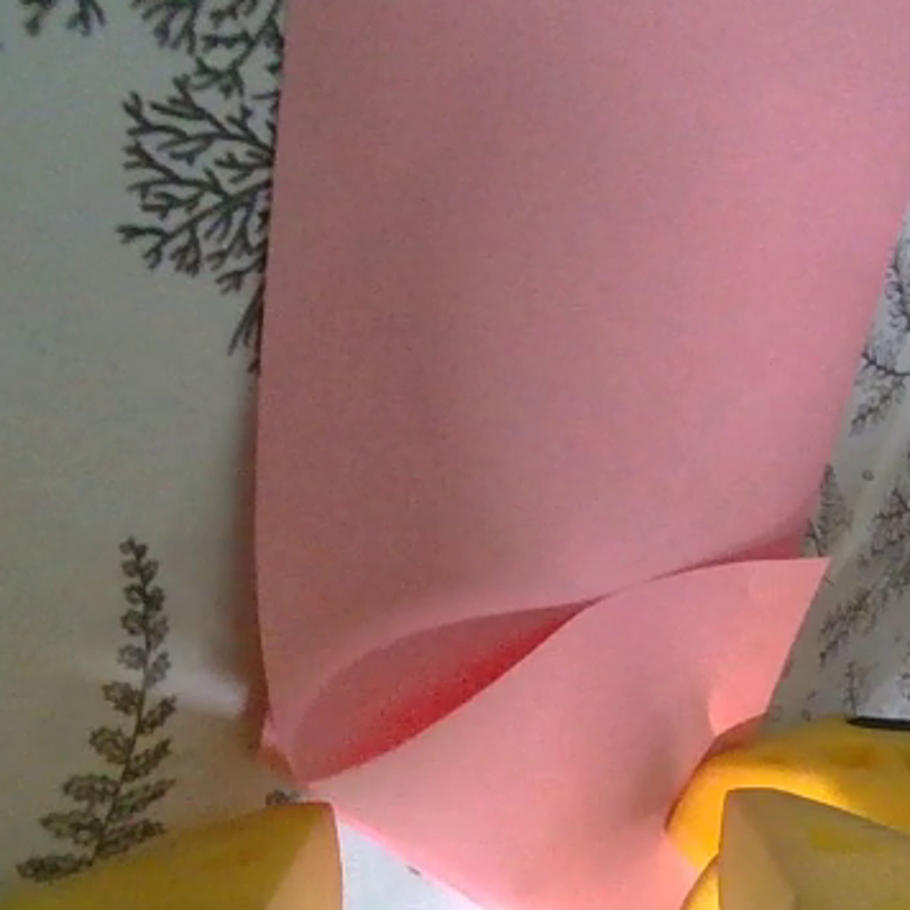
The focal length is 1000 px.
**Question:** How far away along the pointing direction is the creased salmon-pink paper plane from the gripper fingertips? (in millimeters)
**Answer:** 31 mm

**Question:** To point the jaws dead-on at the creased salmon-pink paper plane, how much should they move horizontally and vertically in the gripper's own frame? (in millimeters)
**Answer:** 7 mm to the right, then 62 mm up

